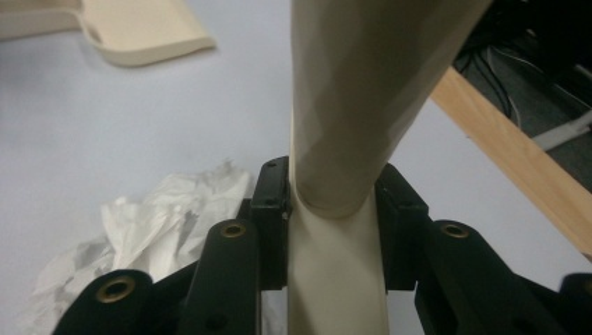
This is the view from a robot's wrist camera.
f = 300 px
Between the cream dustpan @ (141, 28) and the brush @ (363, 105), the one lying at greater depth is the cream dustpan.
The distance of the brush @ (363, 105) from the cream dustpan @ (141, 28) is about 329 millimetres.
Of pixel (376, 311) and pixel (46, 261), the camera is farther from pixel (46, 261).
